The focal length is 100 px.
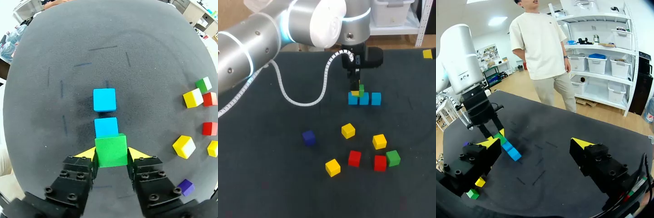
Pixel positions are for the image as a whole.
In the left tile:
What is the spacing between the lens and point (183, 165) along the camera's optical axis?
15.1 centimetres

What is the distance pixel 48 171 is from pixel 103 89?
0.192 m

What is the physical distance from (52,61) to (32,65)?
0.064m

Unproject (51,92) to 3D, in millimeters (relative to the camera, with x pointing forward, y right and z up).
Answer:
(171, -110, 32)

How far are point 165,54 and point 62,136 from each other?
0.268 metres

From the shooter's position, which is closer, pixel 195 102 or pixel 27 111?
pixel 195 102

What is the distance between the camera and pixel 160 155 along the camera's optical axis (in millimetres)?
155

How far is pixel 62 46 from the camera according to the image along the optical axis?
18.5 cm

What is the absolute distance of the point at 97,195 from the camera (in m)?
0.146

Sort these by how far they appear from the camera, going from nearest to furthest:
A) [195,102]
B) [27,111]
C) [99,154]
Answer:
[99,154] < [195,102] < [27,111]

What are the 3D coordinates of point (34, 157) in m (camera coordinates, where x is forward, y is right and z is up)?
(0.154, -0.160, -0.101)

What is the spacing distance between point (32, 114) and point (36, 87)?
5.6 cm

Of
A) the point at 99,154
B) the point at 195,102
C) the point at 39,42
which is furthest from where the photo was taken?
the point at 39,42

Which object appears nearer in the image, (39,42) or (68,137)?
(68,137)

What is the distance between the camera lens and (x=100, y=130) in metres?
0.132

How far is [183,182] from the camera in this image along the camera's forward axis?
141 mm

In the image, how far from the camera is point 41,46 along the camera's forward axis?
0.618 feet

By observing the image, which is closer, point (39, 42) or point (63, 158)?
point (63, 158)

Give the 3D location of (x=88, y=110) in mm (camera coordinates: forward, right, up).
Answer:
(166, -34, -3)

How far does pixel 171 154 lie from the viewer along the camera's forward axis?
15.5 centimetres

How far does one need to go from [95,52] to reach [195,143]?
292mm

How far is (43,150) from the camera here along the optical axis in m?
0.157

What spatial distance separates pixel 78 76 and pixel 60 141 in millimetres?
122
